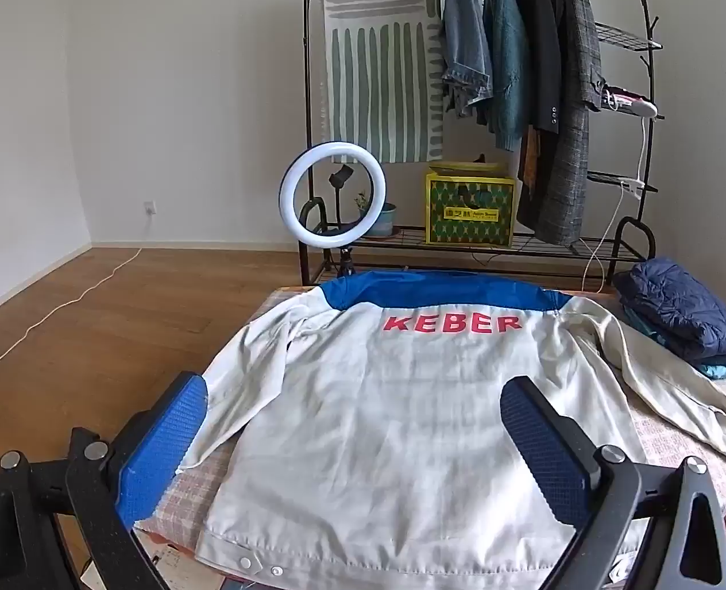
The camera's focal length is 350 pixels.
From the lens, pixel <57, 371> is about 94.0cm away.
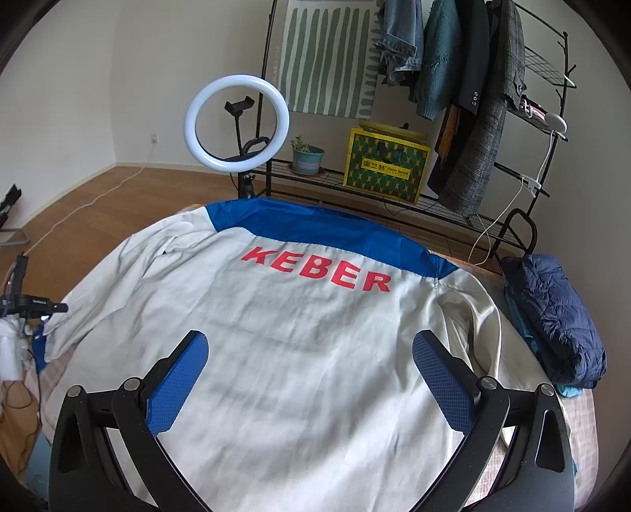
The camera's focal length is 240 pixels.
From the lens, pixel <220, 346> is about 27.7cm away.
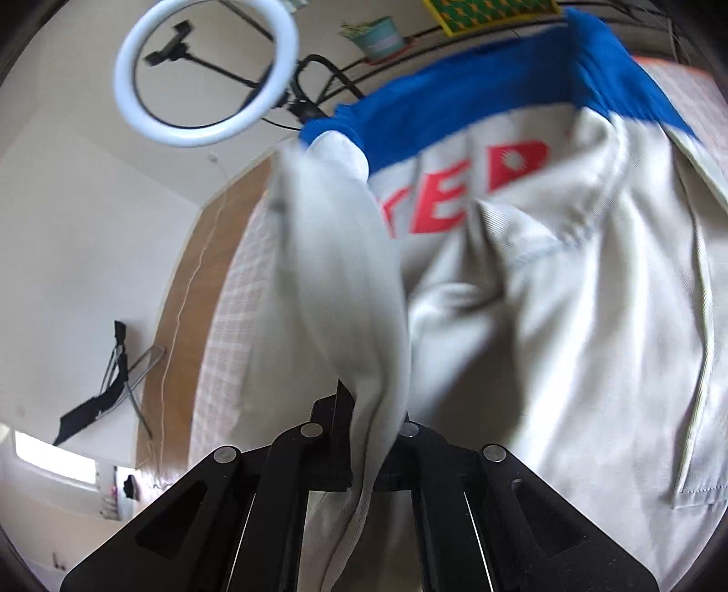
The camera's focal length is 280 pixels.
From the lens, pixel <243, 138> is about 140.6cm away.
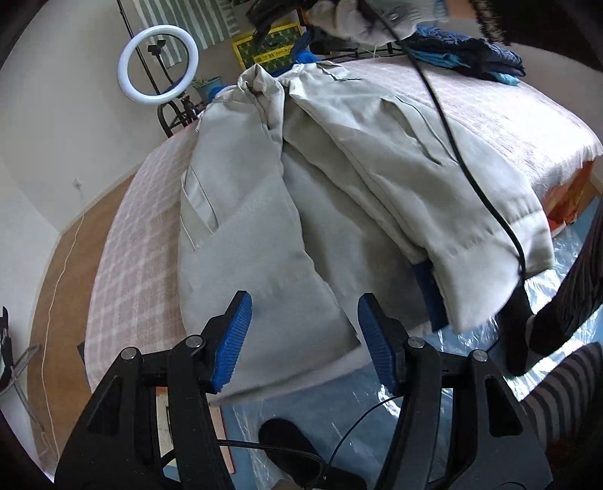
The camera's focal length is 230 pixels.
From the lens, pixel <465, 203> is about 12.5cm away.
